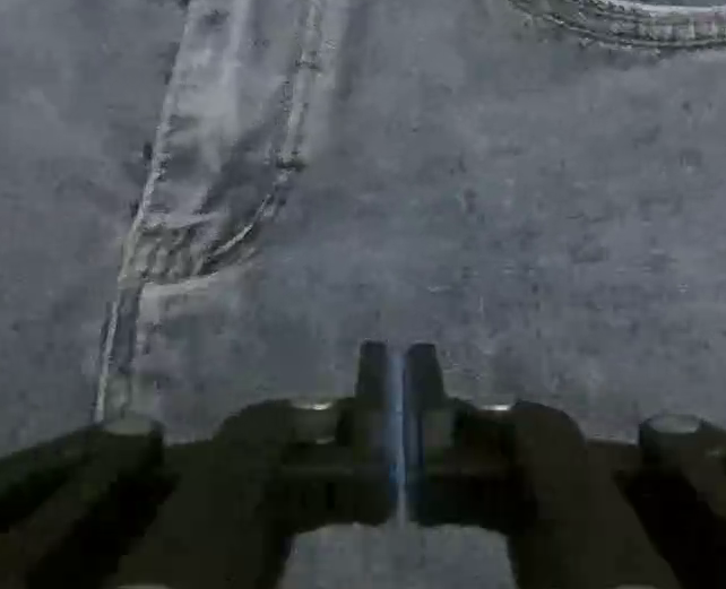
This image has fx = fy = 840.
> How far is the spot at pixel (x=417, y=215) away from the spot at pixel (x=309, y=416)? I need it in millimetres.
~112 millimetres.
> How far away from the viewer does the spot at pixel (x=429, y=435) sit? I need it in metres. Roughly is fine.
~0.10 metres.
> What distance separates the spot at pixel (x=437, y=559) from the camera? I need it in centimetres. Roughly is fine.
~20 centimetres.
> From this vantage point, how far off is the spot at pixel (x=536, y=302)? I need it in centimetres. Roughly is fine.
~20 centimetres.
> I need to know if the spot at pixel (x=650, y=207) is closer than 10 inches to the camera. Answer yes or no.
Yes.
